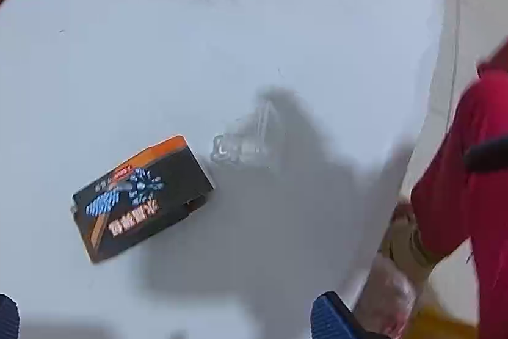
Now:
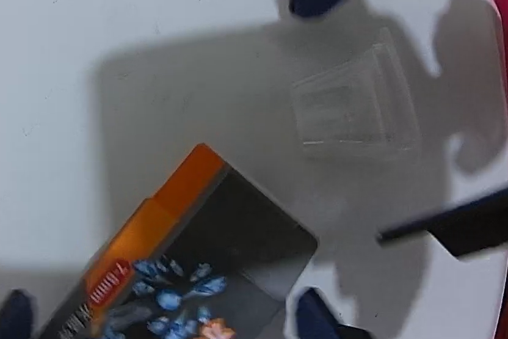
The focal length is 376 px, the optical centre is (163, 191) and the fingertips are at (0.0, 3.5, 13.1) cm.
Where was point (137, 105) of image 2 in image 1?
[163, 120]
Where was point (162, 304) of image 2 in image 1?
[138, 186]
